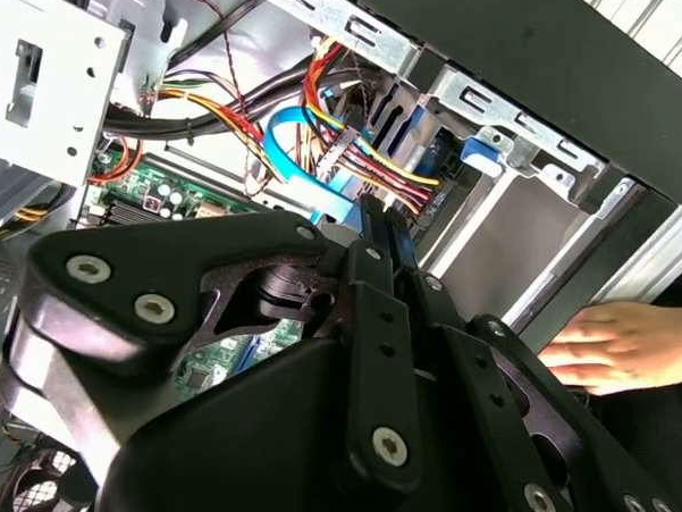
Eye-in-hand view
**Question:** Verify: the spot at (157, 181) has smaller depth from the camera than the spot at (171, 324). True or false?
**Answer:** False

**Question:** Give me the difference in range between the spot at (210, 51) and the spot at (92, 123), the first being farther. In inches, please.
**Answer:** 5.3

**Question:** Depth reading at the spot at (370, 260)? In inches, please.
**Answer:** 4.7

